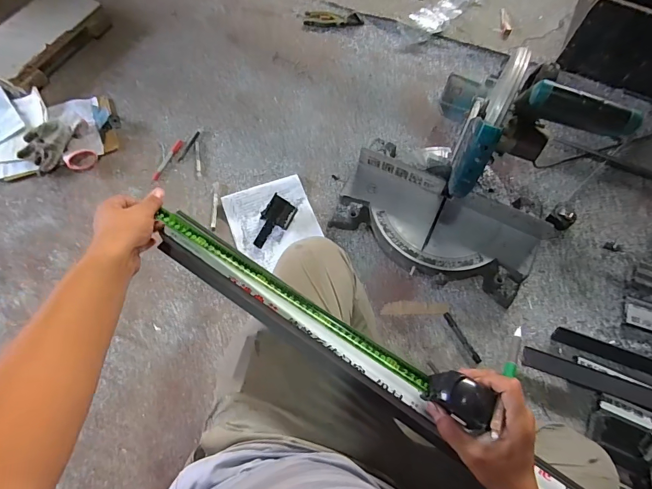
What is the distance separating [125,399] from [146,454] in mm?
122

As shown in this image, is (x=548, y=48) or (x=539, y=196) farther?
(x=548, y=48)

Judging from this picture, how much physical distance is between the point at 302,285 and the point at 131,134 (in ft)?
2.563

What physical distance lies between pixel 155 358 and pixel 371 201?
2.002ft

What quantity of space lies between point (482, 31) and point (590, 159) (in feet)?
1.833

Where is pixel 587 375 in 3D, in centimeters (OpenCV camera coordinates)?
(57.0, 28.6, 80.6)

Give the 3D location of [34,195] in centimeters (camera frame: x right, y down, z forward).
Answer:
(-76.3, -12.9, 99.2)

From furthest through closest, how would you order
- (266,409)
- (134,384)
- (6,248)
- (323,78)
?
1. (323,78)
2. (6,248)
3. (134,384)
4. (266,409)

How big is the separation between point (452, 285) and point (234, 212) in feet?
1.882

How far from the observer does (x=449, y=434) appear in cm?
40.2

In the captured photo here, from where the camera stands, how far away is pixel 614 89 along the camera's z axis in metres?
1.142

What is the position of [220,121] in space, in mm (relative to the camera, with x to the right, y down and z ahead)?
(-306, -356, 1089)

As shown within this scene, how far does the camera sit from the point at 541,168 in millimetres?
1032

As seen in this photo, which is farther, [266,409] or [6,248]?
[6,248]

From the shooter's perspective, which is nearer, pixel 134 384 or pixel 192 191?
pixel 134 384

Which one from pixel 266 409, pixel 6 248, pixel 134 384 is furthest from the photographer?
pixel 6 248

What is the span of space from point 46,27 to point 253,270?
1.182 meters

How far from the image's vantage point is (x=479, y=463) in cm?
39.2

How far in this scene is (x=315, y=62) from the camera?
1.183 metres

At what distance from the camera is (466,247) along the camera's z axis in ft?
2.796

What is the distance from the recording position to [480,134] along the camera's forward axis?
1.933ft

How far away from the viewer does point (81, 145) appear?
3.362 ft

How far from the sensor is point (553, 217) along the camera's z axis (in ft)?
3.119
